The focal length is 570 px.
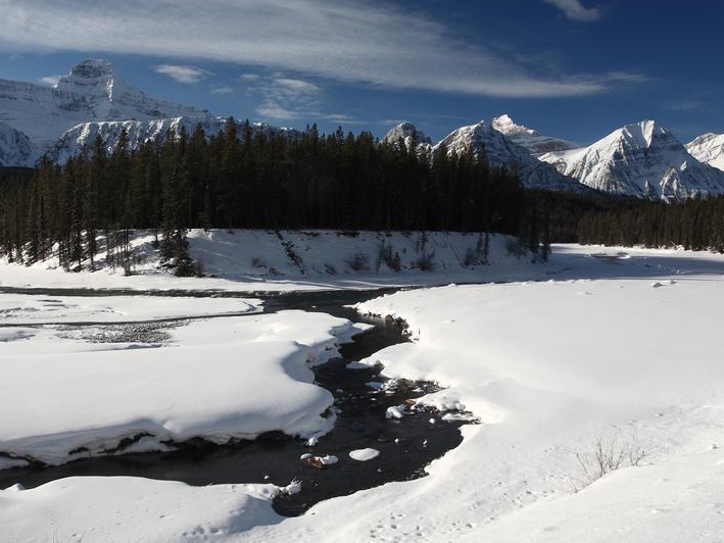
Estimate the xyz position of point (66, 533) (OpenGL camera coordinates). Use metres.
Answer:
(-4.41, -3.90, -8.46)

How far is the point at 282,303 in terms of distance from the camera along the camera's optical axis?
1660 inches

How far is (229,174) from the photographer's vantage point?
211 feet

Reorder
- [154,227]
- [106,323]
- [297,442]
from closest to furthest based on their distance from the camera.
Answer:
[297,442] < [106,323] < [154,227]

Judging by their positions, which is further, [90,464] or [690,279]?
[690,279]

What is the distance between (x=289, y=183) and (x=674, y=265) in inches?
2107

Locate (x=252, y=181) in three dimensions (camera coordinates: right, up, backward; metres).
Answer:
(-12.92, 10.58, -66.35)

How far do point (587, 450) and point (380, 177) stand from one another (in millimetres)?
65328

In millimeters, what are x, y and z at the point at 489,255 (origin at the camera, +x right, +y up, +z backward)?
(17195, 2180, -78080)

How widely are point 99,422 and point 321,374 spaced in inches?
329

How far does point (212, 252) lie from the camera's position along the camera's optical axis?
59625 mm

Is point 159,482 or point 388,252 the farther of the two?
point 388,252

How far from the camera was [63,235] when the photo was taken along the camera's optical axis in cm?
6444

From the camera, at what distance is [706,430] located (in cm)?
1240

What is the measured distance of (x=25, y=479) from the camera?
1131 centimetres

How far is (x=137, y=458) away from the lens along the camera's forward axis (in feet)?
41.1

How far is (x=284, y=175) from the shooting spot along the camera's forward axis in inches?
2693

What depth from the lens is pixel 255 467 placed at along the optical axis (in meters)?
12.1

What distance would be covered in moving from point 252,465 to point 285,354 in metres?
8.11

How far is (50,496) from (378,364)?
13230 millimetres

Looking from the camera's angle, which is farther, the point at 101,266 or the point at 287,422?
the point at 101,266

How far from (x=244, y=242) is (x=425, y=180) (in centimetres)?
2952

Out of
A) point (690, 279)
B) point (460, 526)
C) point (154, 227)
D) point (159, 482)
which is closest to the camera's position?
point (460, 526)
